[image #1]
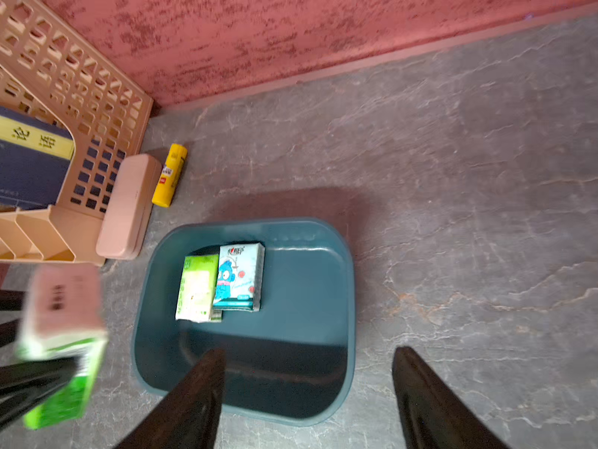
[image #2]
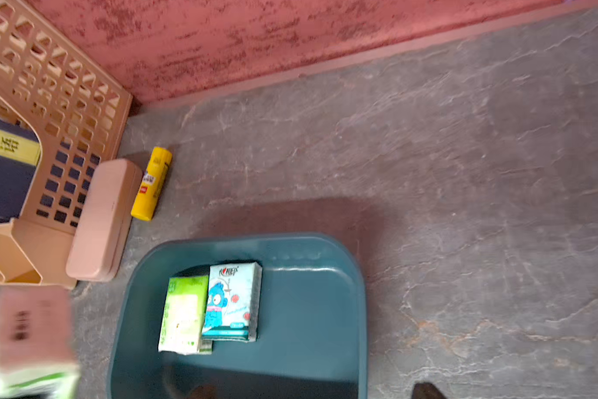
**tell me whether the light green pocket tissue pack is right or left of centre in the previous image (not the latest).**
left

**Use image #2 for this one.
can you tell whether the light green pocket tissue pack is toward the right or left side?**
left

